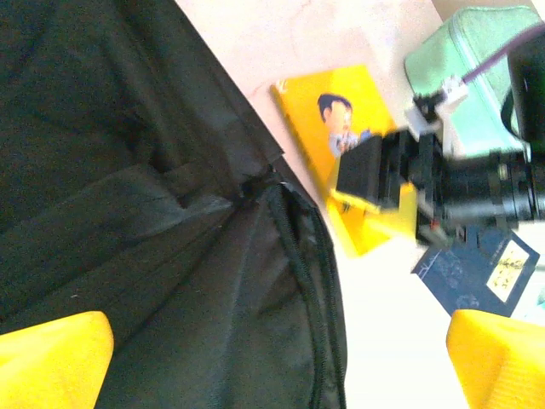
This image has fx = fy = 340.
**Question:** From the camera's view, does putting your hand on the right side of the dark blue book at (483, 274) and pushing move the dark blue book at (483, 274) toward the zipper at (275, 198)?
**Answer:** Yes.

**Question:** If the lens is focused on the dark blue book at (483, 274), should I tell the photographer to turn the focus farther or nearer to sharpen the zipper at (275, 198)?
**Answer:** Nearer.

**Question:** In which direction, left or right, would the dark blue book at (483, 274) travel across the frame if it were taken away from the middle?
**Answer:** Right.

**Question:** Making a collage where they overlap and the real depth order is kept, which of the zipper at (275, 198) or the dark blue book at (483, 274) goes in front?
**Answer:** The zipper.

